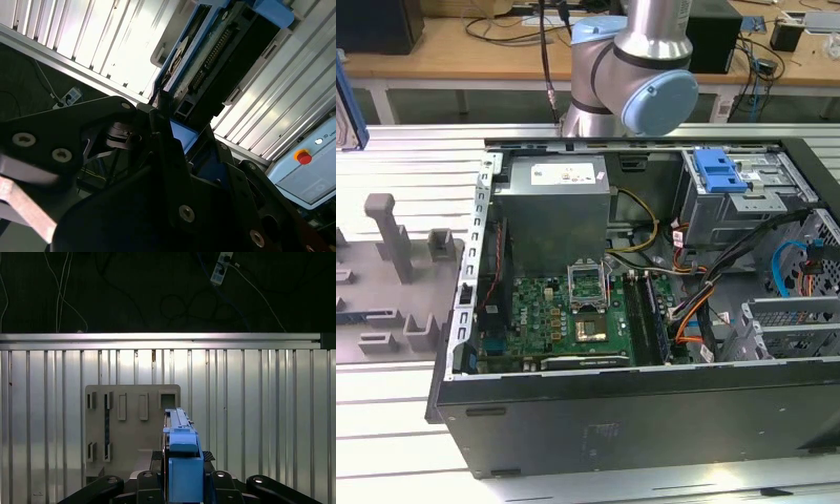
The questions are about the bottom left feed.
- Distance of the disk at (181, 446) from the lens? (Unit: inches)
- 5.0in
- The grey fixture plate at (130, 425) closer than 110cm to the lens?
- yes
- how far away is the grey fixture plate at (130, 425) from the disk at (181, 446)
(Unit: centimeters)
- 33.9cm
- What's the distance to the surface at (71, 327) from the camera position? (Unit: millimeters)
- 1271mm
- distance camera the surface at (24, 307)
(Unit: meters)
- 1.274m
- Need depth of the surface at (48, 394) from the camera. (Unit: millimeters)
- 457mm
